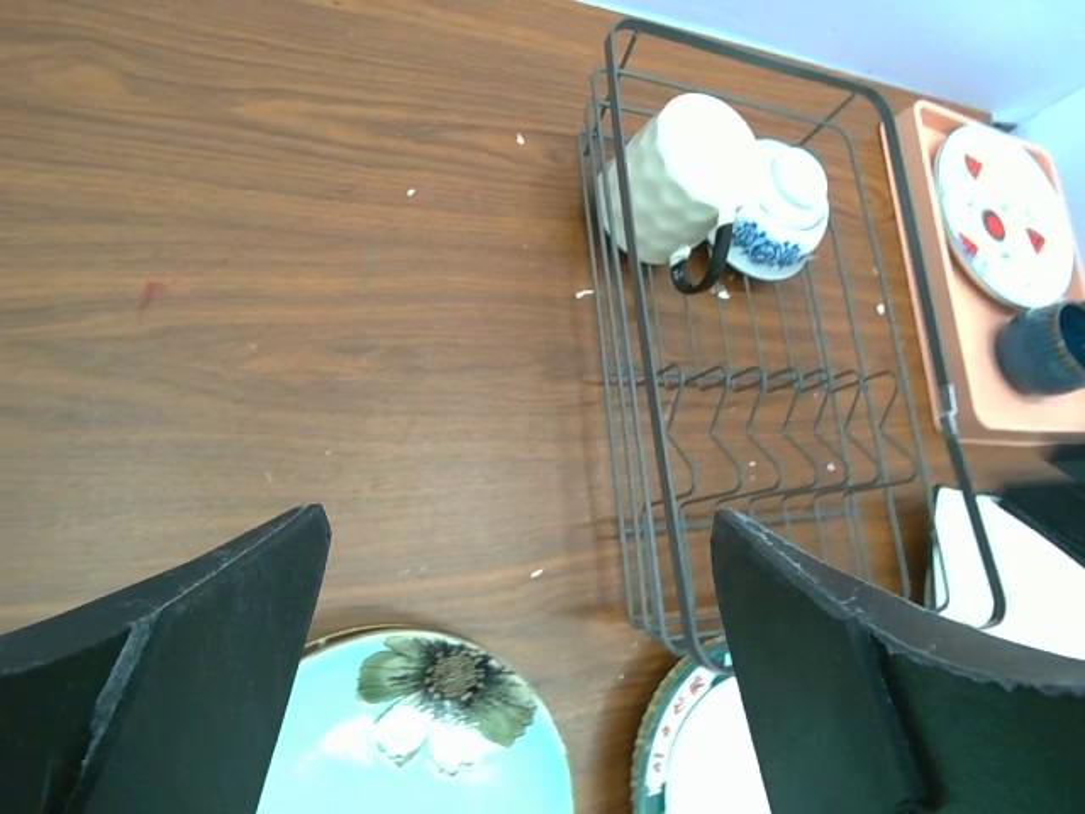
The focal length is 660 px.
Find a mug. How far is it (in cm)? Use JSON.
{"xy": [690, 160], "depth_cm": 42.0}
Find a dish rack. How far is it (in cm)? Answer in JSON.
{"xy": [758, 399], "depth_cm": 53.1}
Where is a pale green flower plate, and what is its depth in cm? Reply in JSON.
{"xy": [404, 719], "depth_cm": 35.3}
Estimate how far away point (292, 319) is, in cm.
40.6
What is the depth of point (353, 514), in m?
0.39
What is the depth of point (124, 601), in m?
0.09
